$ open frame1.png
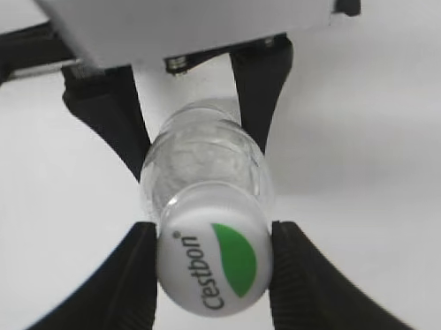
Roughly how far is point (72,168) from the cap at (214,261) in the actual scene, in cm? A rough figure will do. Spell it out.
twenty centimetres

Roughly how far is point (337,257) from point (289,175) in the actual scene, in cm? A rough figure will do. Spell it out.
seven centimetres

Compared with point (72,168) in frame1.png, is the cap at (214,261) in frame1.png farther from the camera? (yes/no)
no

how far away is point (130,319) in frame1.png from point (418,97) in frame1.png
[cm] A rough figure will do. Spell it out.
twenty-five centimetres

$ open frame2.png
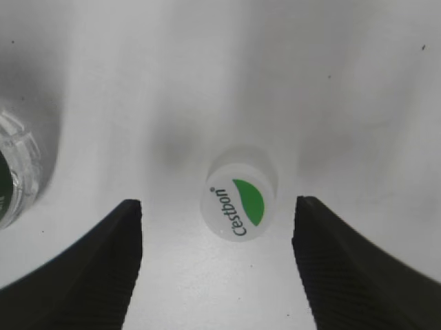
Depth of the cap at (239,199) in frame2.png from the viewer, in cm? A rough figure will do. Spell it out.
fifteen centimetres

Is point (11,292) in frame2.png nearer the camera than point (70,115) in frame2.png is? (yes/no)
yes

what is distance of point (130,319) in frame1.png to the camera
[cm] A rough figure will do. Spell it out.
nine centimetres

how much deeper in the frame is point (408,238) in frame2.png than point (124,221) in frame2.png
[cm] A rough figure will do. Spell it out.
four centimetres

